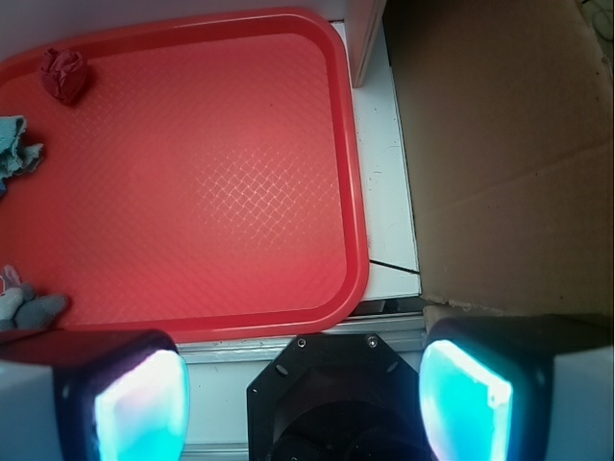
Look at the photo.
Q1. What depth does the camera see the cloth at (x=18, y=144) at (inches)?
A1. 10.5 inches

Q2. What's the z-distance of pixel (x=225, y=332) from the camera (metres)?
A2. 0.269 metres

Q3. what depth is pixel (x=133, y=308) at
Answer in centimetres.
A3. 28.1 centimetres

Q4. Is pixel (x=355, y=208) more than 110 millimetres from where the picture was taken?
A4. yes

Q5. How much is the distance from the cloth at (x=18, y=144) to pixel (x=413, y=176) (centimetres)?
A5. 35.5 centimetres

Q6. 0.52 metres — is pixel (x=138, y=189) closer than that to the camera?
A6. yes

